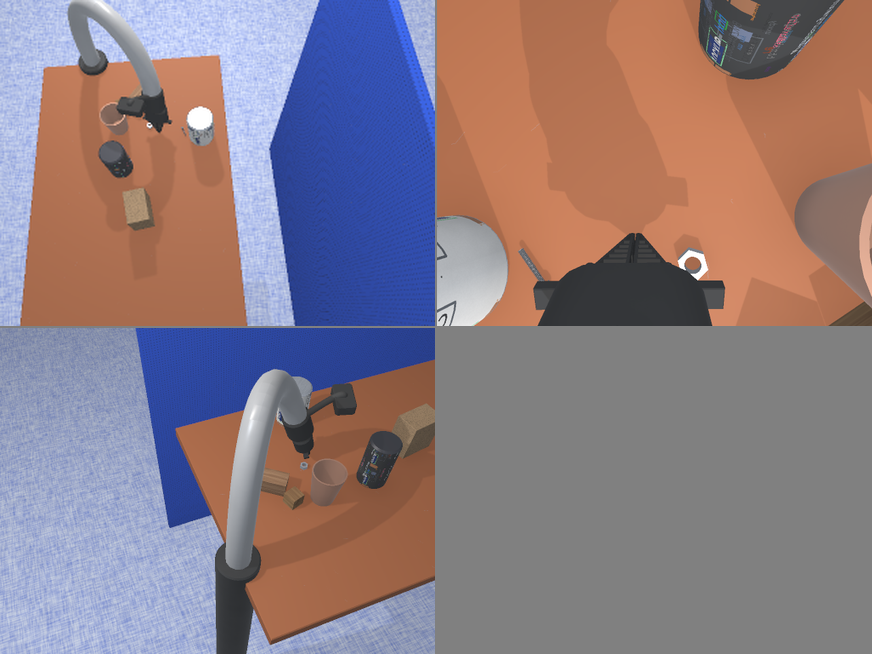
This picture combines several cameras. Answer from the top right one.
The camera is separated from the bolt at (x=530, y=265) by 18.8 centimeters.
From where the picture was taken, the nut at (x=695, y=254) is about 17.3 centimeters away.
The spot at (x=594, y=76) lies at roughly 19.7 centimeters from the camera.
